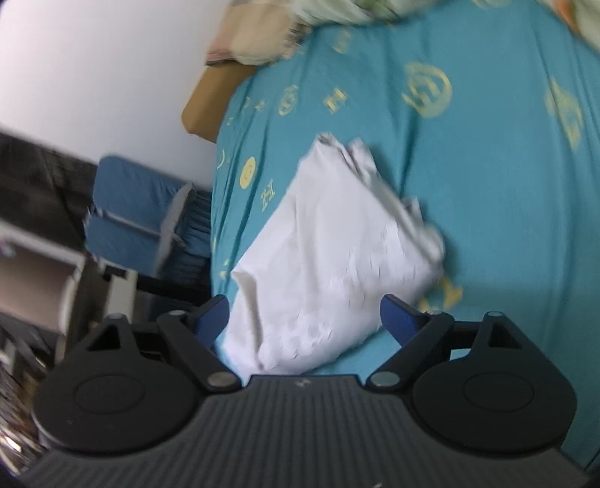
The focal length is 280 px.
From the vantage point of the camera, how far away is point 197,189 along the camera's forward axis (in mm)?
1397

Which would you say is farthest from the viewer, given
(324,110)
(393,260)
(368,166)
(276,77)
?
(276,77)

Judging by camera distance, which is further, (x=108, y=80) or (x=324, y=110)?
(x=108, y=80)

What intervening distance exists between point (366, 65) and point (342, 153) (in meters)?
0.221

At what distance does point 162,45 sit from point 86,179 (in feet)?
3.110

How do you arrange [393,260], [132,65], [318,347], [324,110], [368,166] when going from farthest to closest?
[132,65] → [324,110] → [368,166] → [318,347] → [393,260]

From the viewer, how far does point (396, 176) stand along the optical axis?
0.892 feet

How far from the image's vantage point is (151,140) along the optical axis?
119.8 centimetres

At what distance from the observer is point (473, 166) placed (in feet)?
0.679

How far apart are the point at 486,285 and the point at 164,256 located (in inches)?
48.41

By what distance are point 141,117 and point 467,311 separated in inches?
56.29

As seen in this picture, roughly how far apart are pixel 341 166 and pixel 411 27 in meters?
0.277

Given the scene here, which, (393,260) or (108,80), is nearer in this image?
(393,260)

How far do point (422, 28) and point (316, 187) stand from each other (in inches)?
11.53

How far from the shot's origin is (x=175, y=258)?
115.7cm

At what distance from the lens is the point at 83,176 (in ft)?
4.118

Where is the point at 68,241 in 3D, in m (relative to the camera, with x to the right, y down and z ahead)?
(-1.802, 0.058, 1.557)

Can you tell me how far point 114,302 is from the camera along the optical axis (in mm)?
742

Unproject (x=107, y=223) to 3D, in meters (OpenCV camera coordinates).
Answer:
(-1.206, -0.059, 1.396)

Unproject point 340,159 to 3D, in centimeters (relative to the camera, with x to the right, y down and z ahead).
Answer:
(3.8, -8.0, 29.0)

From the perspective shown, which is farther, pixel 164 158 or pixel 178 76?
pixel 164 158

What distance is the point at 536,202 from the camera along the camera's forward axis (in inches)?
6.03

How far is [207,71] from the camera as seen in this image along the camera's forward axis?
970mm
